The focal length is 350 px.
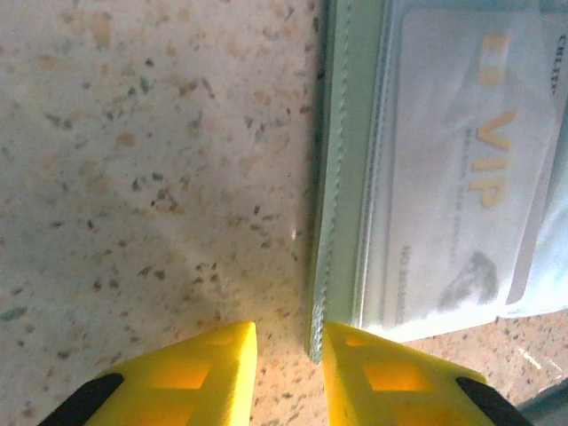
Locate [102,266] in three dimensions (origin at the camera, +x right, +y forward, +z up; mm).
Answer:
(-40, 75, -12)

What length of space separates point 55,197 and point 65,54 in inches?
1.06

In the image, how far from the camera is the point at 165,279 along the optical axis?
0.266 ft

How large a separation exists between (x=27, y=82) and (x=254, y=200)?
1.94 inches

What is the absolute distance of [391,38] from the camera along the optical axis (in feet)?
0.260

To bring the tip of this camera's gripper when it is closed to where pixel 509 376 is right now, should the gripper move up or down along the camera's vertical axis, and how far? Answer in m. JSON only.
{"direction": "down", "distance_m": 0.041}

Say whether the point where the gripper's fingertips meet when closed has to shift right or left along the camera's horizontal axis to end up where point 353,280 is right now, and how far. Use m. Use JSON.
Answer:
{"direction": "right", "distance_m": 0.018}

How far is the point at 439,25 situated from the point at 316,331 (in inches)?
3.40

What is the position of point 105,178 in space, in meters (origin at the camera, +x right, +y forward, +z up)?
(-0.037, 0.070, 0.007)

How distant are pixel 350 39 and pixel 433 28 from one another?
0.066ft

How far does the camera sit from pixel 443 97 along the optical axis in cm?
8.5

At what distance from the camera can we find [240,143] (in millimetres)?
79

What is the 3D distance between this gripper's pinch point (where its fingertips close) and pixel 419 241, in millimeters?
45

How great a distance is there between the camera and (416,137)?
8.6 centimetres

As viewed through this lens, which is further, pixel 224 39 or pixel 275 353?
pixel 275 353

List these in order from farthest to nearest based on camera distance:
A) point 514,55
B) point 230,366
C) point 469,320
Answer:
1. point 469,320
2. point 514,55
3. point 230,366

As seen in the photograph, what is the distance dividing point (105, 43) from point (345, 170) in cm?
5.8

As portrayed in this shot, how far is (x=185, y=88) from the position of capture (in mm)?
71

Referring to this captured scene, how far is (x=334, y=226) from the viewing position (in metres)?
0.092

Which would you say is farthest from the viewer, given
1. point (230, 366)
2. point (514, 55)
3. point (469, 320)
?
point (469, 320)

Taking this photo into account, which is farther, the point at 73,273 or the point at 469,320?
the point at 469,320

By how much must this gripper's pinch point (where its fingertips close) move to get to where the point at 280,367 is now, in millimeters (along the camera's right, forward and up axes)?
(-2, 9, -12)

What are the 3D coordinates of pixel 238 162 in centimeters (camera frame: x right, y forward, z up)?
(-1.1, 8.0, 1.1)

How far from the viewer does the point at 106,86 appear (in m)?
0.066

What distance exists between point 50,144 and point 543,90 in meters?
0.122

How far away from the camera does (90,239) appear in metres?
0.072
